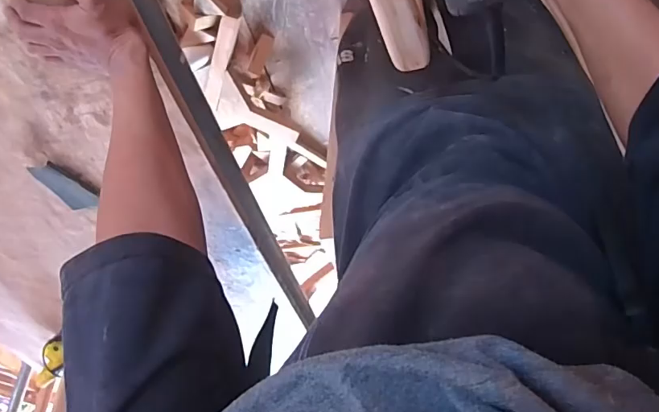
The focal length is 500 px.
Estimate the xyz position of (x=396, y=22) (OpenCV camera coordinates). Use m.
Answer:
(0.076, -0.196, 0.506)

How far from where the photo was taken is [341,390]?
0.537 feet

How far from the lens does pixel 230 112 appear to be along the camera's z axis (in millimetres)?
1407

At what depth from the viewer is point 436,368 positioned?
15.0cm

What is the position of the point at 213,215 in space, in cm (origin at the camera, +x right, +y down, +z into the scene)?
(-16.8, 1.6, 70.9)

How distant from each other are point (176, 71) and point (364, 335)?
15.47 inches

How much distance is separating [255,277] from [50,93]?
18.41 inches

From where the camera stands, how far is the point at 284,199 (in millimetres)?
1748

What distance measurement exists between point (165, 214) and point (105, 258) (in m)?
0.058

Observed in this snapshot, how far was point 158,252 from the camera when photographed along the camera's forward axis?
0.324 m

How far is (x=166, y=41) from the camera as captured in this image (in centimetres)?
50.7

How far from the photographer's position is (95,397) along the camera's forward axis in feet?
0.862

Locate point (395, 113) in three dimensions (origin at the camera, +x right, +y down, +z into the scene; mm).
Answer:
(89, -121, 647)

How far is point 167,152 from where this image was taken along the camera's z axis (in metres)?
0.397

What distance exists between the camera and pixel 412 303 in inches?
10.84
